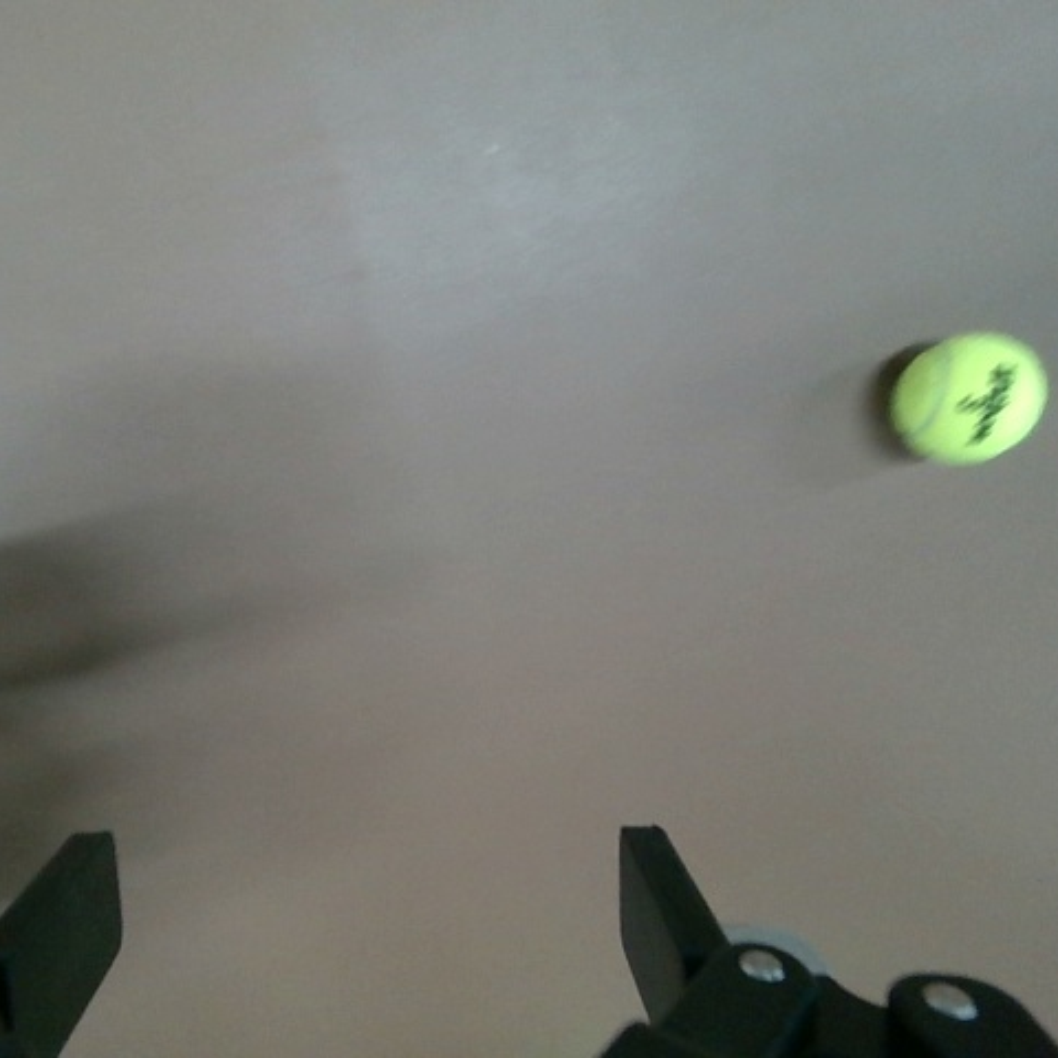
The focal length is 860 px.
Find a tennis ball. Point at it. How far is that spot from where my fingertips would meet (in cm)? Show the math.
Where the fingertips would meet: at (369, 842), depth: about 16.4 cm
Tennis ball: at (966, 397), depth: about 43.4 cm
Forward = object depth - fingertip depth = 43.4 - 16.4 = 27.0 cm
Right of the fingertips: about 28.8 cm
Down from the fingertips: about -12.9 cm
Distance = sqrt(forward^2 + right^2 + down^2) = sqrt(27.0^2 + 28.8^2 + (-12.9)^2) = 41.5 cm
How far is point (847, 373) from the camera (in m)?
0.482
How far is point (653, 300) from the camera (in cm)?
45.8
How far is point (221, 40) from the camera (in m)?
0.400
